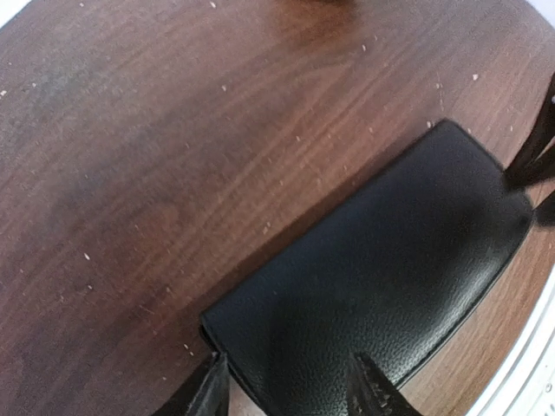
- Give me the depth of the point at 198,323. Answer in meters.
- 0.170 metres.
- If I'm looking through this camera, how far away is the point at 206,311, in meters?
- 0.153 metres.
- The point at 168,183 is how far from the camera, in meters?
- 0.188 metres.
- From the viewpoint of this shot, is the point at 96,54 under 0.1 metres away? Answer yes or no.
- No.
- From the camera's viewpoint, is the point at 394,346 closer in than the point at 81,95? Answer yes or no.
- Yes.
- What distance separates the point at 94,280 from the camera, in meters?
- 0.169 metres.
